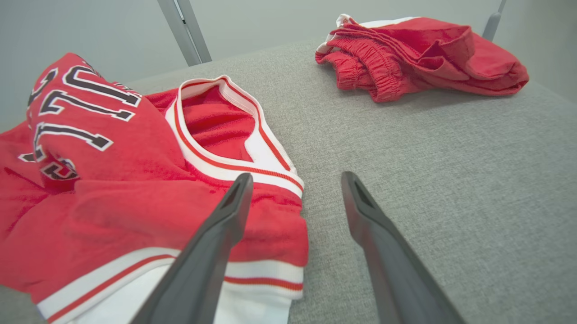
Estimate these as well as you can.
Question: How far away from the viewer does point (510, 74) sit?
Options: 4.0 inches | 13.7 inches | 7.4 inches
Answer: 7.4 inches

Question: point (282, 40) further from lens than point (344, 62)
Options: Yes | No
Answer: Yes

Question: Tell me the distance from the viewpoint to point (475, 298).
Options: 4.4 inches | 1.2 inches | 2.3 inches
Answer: 4.4 inches

